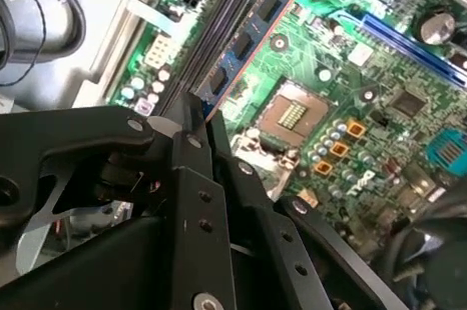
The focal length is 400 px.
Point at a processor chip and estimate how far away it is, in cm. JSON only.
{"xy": [295, 111], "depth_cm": 27.7}
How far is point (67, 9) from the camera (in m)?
0.259
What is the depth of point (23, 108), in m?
0.284
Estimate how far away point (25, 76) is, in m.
0.280
